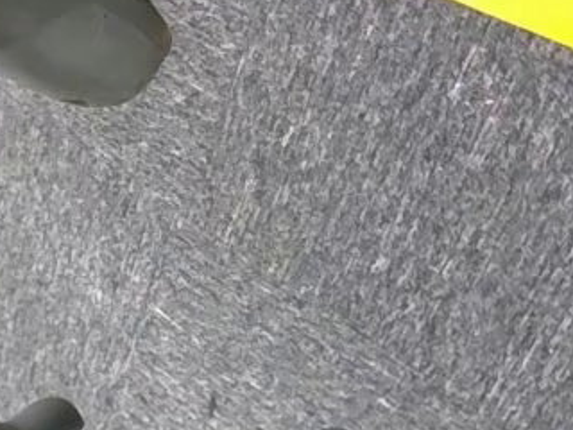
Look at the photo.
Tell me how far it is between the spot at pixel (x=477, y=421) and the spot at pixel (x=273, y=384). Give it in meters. About 0.200 m.
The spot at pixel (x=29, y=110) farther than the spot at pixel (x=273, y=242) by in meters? About 0.144 m.
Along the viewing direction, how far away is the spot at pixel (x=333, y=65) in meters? About 0.685 m.
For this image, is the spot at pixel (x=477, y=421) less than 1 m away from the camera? Yes.
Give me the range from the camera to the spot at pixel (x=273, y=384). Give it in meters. About 0.774 m.
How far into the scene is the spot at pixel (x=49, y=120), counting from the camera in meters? About 0.878 m.
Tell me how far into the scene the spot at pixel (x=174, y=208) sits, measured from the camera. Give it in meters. About 0.804 m.
